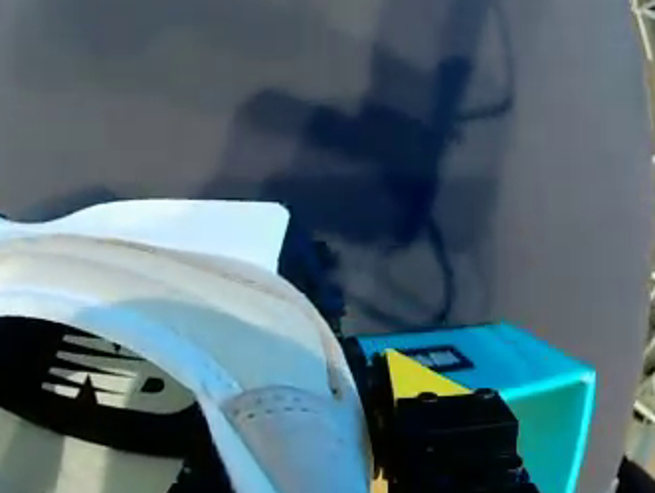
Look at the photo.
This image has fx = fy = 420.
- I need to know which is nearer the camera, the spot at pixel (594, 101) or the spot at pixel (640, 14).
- the spot at pixel (594, 101)
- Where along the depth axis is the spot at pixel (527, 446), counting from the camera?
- 0.338 meters
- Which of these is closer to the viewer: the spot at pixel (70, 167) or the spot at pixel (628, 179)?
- the spot at pixel (70, 167)
